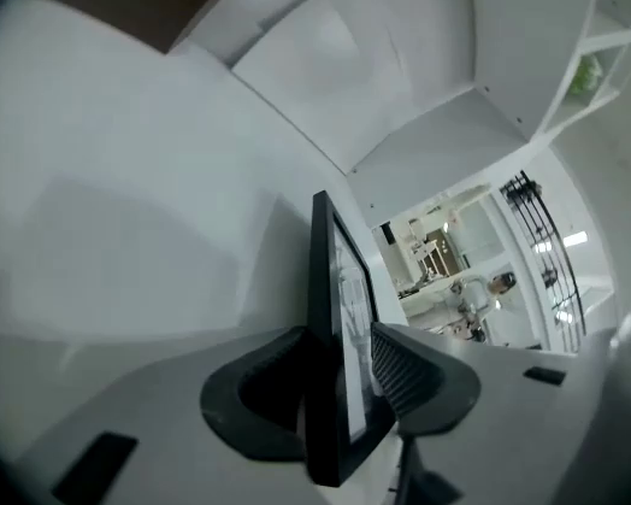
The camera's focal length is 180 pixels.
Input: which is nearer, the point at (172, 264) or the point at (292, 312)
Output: The point at (172, 264) is nearer.
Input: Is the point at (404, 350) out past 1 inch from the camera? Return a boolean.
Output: true
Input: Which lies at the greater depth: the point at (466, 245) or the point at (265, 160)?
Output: The point at (466, 245) sits farther back.
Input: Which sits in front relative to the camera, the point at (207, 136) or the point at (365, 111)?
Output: Closer: the point at (207, 136)
